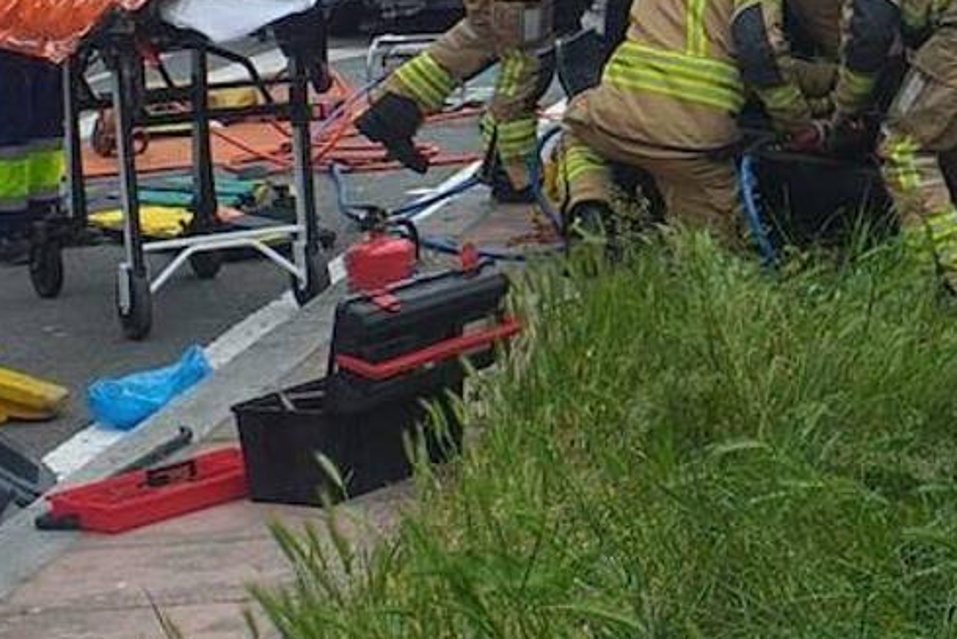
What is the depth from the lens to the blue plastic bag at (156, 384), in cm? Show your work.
Opposite edges: (88, 412), (212, 369)
True size parallel to the image plane ≈ 36.8 cm
Size in pixels = √((212 - 88)² + (412 - 369)²) = 131 px
Focal length ≈ 2320 px
Distance = focal length · true size / size in pixels = 2320 · 36.8 / 131 = 651.7 cm
